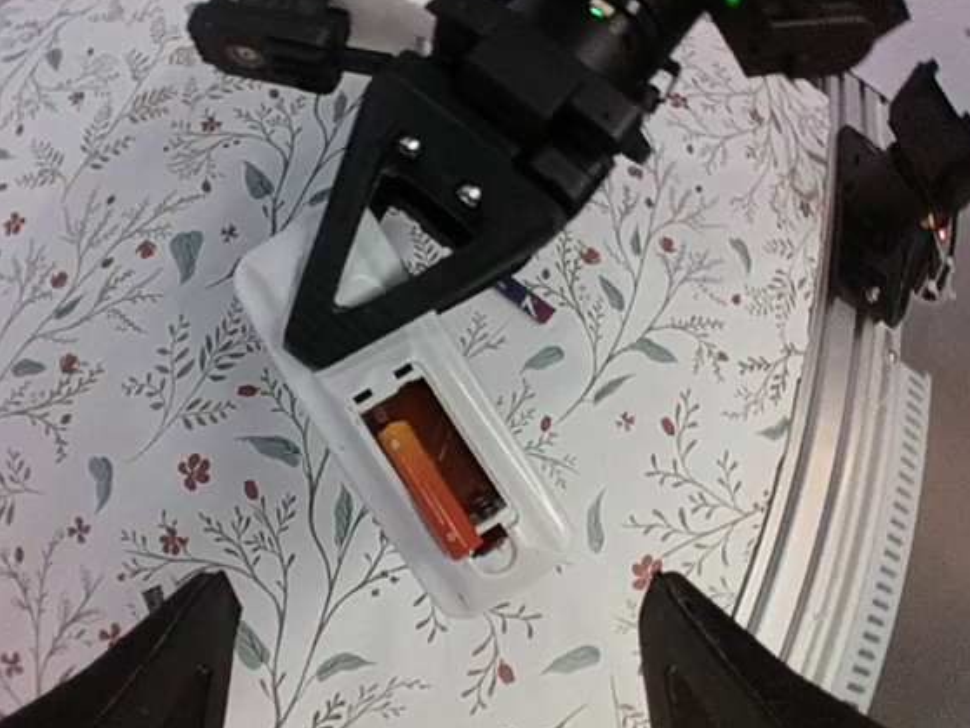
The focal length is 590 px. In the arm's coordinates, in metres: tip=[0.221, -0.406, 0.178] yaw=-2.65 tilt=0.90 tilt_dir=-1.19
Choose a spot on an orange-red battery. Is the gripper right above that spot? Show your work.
Orange-red battery: pixel (438, 492)
Where the gripper would land: (384, 592)
Gap right in the image: about 0.008 m
Gap up in the image: about 0.031 m
Image right, in the arm's axes = (cos(yaw), sin(yaw)) = (cos(-2.65), sin(-2.65)) = (-0.882, -0.472)
Image up, in the arm's axes = (-sin(yaw), cos(yaw)) = (0.472, -0.882)
Move = gap right * image right + gap up * image up = 0.008 * (-0.882, -0.472) + 0.031 * (0.472, -0.882) = (0.008, -0.031) m
Goal = tip + move = (0.221, -0.406) + (0.008, -0.031) = (0.229, -0.437) m
Distance to move = sqrt(0.008^2 + (-0.031)^2) = 0.032 m
Lined up (within 0.02 m)? 0.032 >= 0.02, so no
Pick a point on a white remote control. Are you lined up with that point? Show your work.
White remote control: pixel (383, 485)
Where the gripper would land: (384, 592)
Gap right in the image: about -0.007 m
Gap up in the image: about 0.032 m
Image right, in the arm's axes = (cos(yaw), sin(yaw)) = (cos(-2.65), sin(-2.65)) = (-0.882, -0.472)
Image up, in the arm's axes = (-sin(yaw), cos(yaw)) = (0.472, -0.882)
Move = gap right * image right + gap up * image up = -0.007 * (-0.882, -0.472) + 0.032 * (0.472, -0.882) = (0.021, -0.025) m
Goal = tip + move = (0.221, -0.406) + (0.021, -0.025) = (0.242, -0.431) m
Distance to move = sqrt(0.021^2 + (-0.025)^2) = 0.033 m
Lined up (within 0.02 m)? 0.033 >= 0.02, so no
